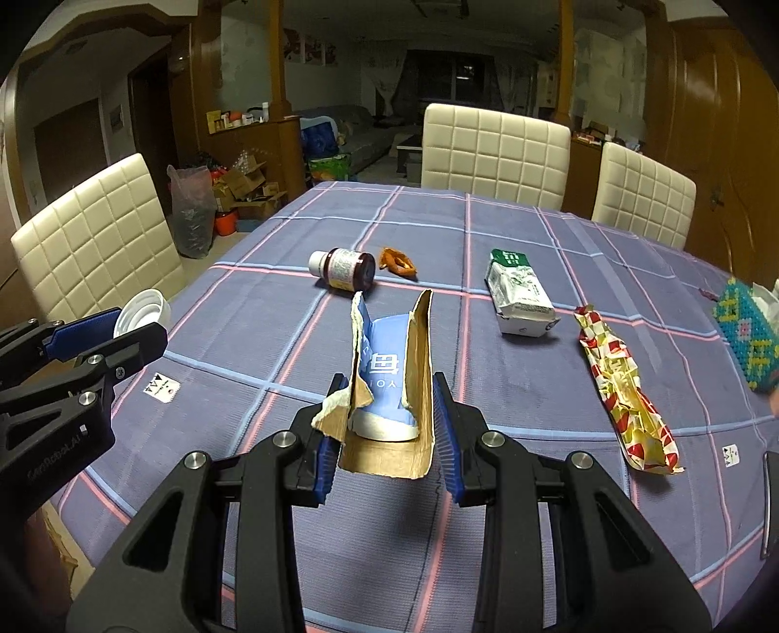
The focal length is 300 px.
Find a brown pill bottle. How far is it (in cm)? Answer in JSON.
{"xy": [344, 269], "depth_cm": 31.0}
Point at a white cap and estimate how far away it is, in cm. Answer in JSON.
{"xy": [147, 308], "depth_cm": 13.2}
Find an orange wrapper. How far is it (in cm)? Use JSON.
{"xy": [621, 399], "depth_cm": 20.3}
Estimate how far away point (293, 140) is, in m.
2.001
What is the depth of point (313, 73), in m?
3.189
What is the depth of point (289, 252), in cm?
40.9
